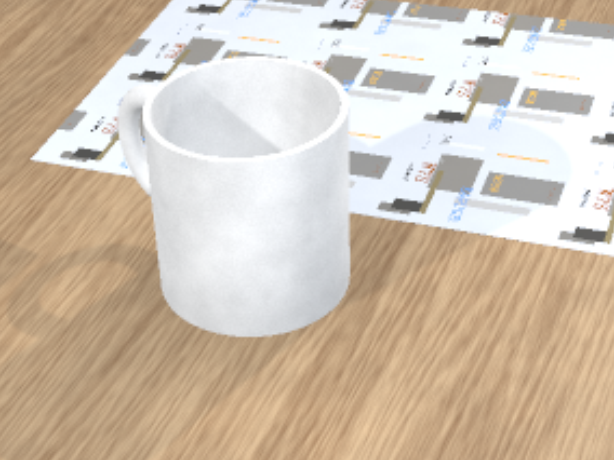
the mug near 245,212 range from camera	515 mm.
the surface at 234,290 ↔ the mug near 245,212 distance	38 mm.
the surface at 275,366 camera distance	536 mm.
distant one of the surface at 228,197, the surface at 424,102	The surface at 424,102.
